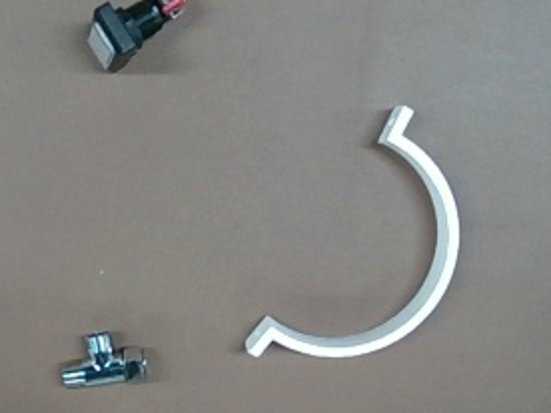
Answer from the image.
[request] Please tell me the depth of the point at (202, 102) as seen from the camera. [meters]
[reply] Estimated at 0.530 meters.
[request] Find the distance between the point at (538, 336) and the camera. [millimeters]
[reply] About 574 millimeters from the camera.
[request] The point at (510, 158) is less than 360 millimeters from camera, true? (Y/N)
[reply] N.
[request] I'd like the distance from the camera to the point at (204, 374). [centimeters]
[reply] Approximately 54.3 centimeters.
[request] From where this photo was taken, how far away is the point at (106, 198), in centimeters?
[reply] It's about 52.5 centimeters away.
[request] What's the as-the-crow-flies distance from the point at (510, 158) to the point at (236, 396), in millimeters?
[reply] roughly 248 millimeters
